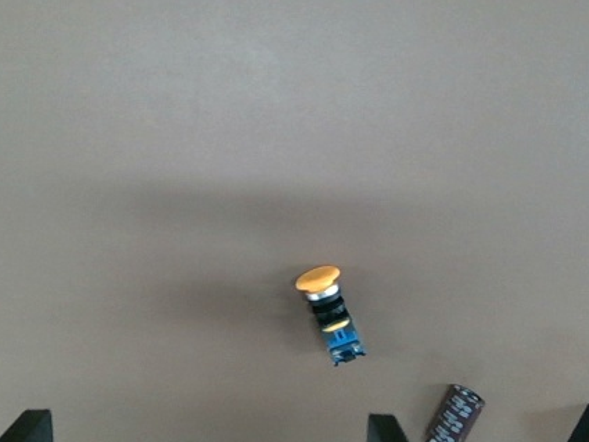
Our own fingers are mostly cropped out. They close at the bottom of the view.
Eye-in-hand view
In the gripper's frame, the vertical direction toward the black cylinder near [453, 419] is down.
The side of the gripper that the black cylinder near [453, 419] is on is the right.
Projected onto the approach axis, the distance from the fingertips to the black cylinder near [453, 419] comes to 29.4 cm.
